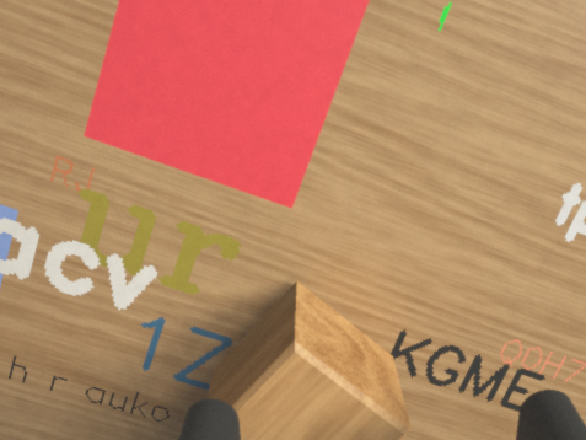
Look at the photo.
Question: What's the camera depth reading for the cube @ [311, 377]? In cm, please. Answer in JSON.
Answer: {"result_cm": 12.9}

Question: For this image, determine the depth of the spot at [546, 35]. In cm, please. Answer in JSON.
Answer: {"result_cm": 13.9}

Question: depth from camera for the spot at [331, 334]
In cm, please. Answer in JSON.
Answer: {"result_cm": 14.5}

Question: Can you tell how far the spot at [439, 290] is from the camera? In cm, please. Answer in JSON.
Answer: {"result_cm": 15.9}

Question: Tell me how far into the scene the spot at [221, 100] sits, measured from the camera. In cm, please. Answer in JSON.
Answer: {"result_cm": 14.6}

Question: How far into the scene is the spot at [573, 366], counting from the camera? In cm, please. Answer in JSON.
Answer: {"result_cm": 16.5}

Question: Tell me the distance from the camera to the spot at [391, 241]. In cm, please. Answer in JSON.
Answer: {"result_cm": 15.5}

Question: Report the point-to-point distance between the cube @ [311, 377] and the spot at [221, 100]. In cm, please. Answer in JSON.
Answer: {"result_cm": 6.6}

